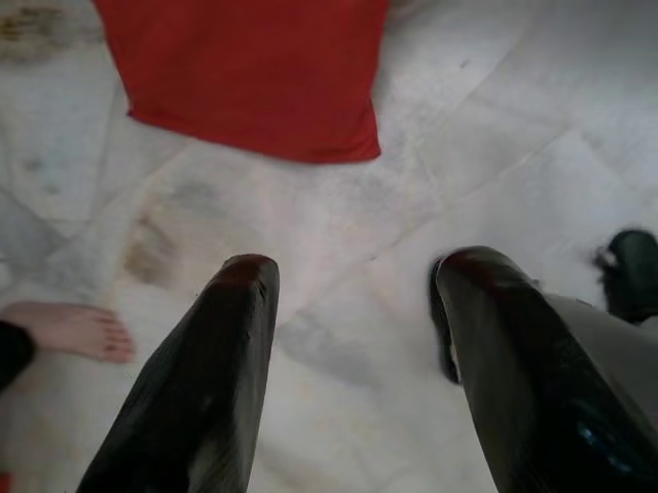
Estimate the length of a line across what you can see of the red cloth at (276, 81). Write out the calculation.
Physical size ≈ 33.6 cm
Endpoints: (123, 81), (372, 81)
Apparent size = 372 − 123 = 249 px
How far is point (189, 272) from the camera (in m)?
0.69
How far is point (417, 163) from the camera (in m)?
0.63
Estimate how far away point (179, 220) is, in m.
0.69
